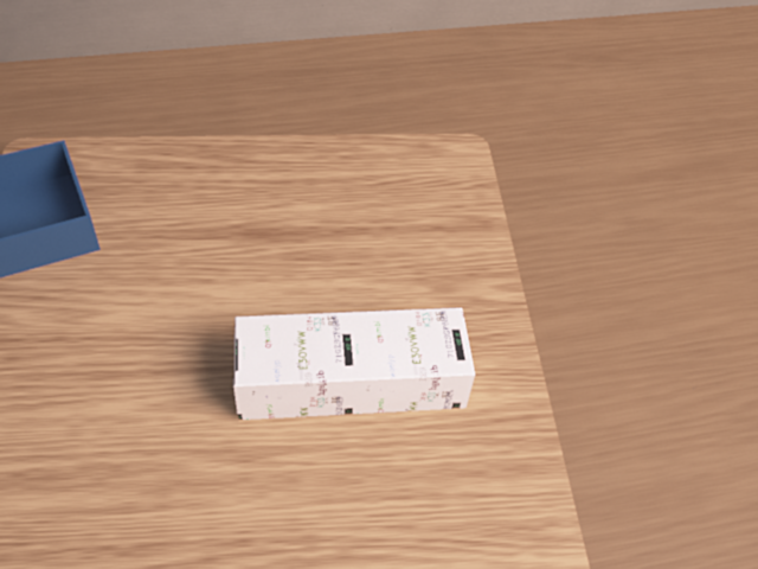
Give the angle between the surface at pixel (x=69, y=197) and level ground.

0 deg

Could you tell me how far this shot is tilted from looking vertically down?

39 deg

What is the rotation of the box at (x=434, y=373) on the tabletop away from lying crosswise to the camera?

5 deg

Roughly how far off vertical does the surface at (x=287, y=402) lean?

0 deg

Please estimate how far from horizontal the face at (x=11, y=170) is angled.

90 deg

